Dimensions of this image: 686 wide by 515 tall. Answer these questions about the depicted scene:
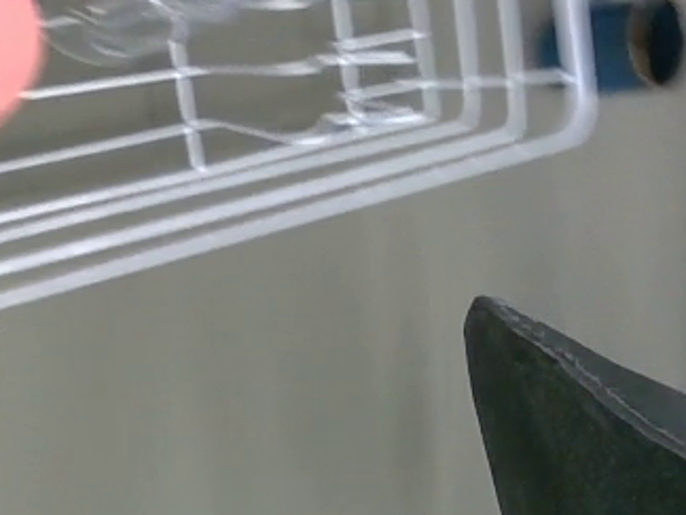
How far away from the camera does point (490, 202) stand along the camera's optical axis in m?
0.588

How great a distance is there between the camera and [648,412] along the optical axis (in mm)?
98

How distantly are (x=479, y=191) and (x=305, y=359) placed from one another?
17.6 centimetres

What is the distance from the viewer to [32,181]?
1.240 ft

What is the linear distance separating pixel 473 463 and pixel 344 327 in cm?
16.0

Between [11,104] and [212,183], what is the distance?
0.643 feet

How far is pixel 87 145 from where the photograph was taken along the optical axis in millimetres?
391

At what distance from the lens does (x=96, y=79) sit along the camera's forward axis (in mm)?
389

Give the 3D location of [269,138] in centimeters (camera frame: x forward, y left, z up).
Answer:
(46.3, 4.2, 6.7)

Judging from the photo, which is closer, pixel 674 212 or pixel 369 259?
pixel 369 259

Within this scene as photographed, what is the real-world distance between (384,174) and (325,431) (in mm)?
161

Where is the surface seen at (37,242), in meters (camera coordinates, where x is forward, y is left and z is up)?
(0.384, 0.148, 0.007)

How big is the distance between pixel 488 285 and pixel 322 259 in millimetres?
148

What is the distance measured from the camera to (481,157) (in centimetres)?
57.9

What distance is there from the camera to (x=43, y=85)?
1.220 feet

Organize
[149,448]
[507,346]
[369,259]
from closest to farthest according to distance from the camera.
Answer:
[507,346] < [149,448] < [369,259]

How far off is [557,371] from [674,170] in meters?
0.674

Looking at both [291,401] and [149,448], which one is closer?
[149,448]

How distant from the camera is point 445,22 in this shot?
0.543m

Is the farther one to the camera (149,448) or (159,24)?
(149,448)

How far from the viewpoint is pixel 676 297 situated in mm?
750

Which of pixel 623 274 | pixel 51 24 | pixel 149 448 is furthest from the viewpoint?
pixel 623 274

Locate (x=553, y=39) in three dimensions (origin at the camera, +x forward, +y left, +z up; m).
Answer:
(0.613, -0.149, 0.157)
